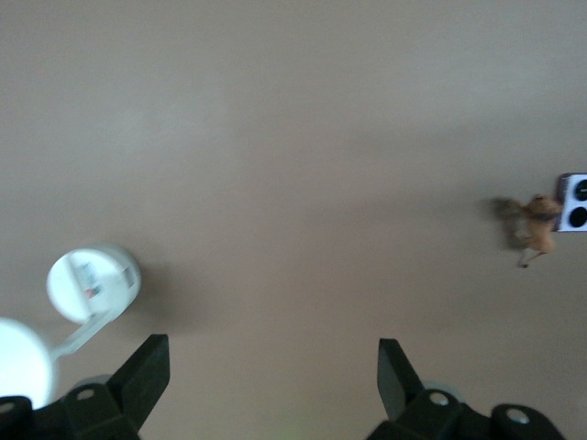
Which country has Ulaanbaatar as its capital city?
Mongolia
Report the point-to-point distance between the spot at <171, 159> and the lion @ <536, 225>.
20.1 inches
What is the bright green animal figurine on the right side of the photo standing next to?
The animal figurine is actually brown or tan, not green, and it is next to a pale block with dark round spots.
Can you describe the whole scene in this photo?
Two dark gripper fingers reach in from the bottom edge over a plain, greyish-beige surface. On the left are white round objects, one with a pale strip reaching toward the other. On the right, a small brown animal figurine lies beside a pale block with dark round spots.
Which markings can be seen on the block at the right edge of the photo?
Black round dots
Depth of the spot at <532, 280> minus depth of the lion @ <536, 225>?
3.0 inches
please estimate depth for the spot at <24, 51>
18.4 inches
